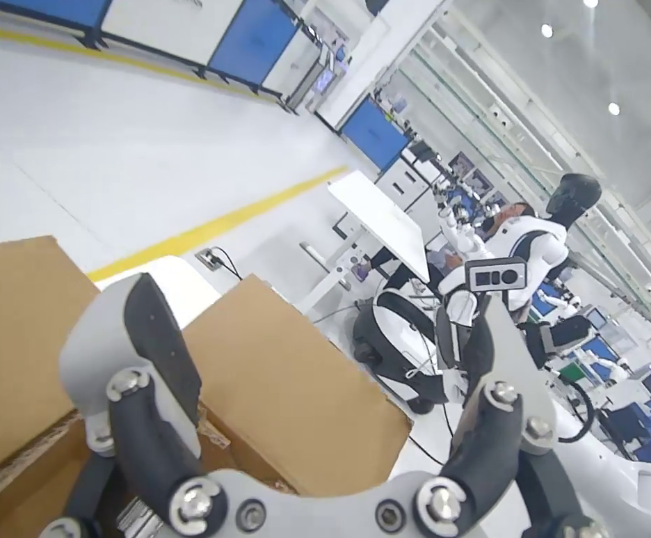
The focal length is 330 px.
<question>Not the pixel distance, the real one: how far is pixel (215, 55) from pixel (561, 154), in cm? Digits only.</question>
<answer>792.5</answer>
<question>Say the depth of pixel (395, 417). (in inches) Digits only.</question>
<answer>13.8</answer>
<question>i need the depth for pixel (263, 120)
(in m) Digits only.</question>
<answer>4.230</answer>
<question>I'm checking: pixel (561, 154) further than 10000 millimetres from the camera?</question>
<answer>No</answer>
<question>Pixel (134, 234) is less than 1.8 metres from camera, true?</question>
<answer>Yes</answer>
